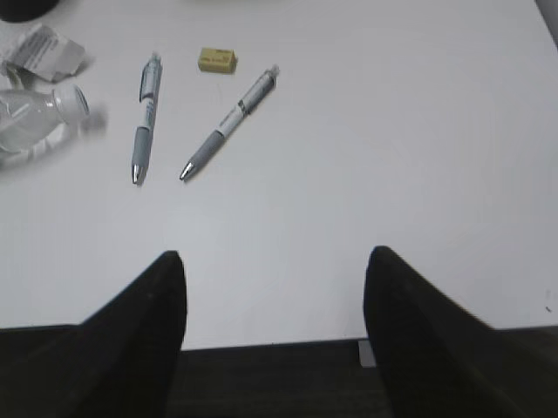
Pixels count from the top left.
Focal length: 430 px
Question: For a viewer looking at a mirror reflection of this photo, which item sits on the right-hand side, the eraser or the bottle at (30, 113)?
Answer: the bottle

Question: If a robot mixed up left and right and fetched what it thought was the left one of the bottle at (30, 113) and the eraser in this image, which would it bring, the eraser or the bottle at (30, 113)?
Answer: the eraser

